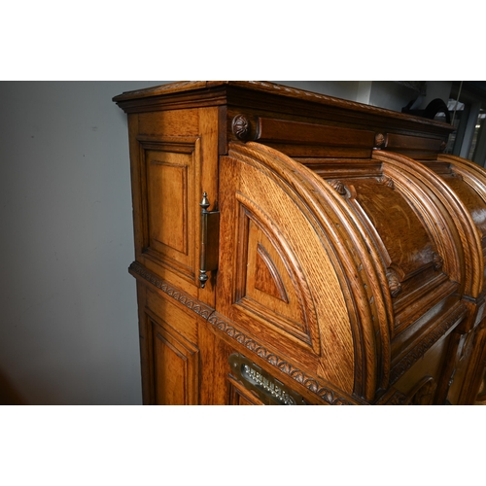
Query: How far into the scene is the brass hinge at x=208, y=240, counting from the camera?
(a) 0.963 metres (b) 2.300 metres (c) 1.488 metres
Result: a
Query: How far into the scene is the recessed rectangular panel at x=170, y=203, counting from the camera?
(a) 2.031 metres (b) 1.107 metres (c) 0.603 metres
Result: b
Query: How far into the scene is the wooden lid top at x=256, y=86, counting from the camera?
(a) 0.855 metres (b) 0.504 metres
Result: a
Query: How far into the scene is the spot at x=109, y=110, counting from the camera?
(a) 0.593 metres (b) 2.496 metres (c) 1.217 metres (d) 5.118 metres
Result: c
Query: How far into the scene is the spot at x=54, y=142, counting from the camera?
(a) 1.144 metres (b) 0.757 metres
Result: a
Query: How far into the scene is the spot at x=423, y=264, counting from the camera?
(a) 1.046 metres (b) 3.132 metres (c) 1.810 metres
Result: a
